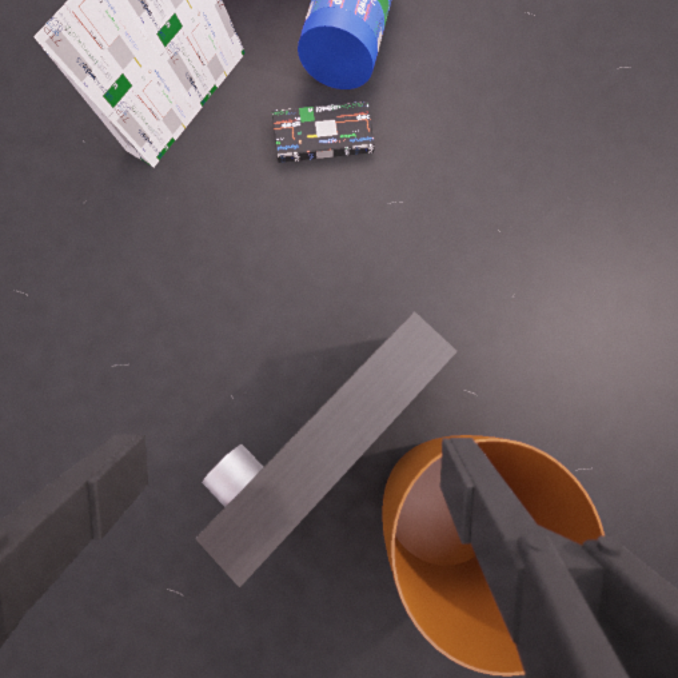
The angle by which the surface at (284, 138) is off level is 0 degrees.
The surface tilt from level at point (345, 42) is 90 degrees.
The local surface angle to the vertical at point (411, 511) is 90 degrees.
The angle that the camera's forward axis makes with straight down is 9 degrees.
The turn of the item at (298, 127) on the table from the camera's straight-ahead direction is 79 degrees.
